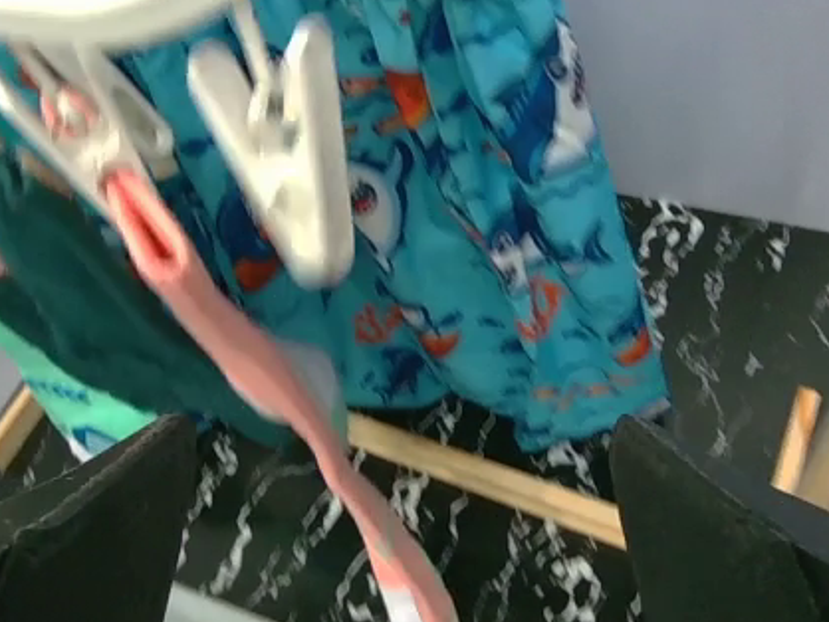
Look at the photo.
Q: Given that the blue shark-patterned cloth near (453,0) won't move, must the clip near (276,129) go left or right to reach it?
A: Right.
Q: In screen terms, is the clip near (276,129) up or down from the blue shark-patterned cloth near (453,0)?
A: Down.
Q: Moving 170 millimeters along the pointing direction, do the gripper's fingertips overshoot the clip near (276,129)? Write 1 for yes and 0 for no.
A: 1
